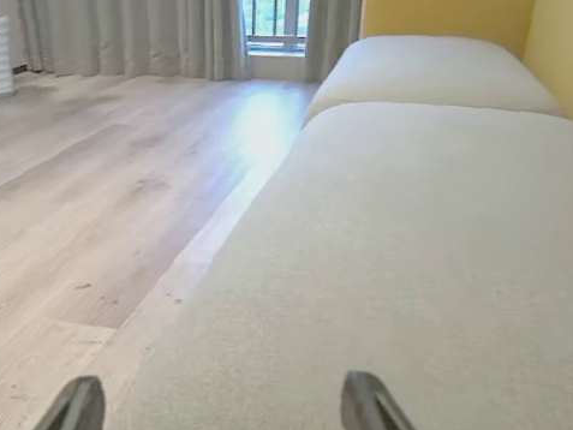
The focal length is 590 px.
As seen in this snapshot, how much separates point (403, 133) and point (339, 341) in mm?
647

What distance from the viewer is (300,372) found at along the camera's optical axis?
0.43 m

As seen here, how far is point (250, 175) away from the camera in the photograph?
1.98 m

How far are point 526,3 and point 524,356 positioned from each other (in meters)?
2.11

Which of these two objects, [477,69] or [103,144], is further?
[103,144]

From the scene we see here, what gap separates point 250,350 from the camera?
0.46m

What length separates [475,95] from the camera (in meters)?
1.42

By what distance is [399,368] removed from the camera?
0.44 metres

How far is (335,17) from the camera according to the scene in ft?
10.93

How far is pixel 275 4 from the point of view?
3.54m

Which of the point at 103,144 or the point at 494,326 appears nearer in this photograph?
the point at 494,326

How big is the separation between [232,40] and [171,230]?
6.920ft

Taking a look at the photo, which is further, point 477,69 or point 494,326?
point 477,69

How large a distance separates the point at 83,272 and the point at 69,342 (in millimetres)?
293

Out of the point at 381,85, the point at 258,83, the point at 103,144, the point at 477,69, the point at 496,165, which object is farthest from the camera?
the point at 258,83

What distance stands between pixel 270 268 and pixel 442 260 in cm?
16.9

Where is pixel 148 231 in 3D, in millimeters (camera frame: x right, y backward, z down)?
(-360, -1545, 39)

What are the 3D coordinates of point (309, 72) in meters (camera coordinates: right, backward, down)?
(0.110, -3.445, -0.743)

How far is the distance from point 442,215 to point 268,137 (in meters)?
1.73

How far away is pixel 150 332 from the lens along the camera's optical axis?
3.610 feet

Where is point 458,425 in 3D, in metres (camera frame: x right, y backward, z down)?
(0.116, -0.391, 0.140)

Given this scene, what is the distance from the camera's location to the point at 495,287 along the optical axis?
22.10 inches

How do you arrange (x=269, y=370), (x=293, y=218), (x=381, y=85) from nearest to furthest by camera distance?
(x=269, y=370) < (x=293, y=218) < (x=381, y=85)
